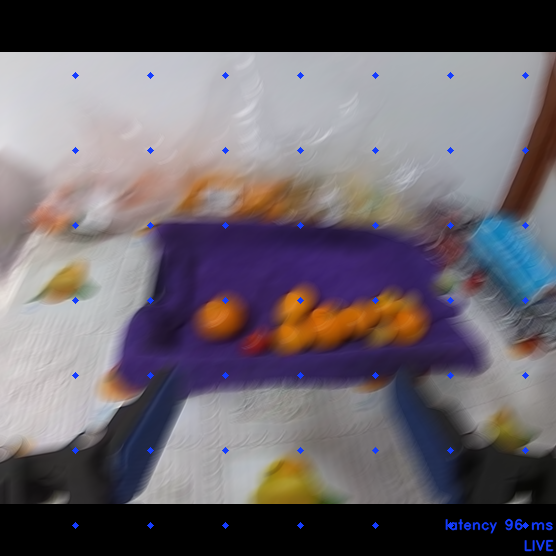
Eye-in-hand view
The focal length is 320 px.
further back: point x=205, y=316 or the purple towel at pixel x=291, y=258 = the purple towel at pixel x=291, y=258
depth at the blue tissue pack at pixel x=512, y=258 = 405mm
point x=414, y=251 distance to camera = 418mm
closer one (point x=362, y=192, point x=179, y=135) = point x=362, y=192
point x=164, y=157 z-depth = 330mm
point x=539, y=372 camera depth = 316mm
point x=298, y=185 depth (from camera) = 436mm
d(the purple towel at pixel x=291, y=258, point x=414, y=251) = 171mm
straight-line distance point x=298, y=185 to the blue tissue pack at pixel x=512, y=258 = 350mm
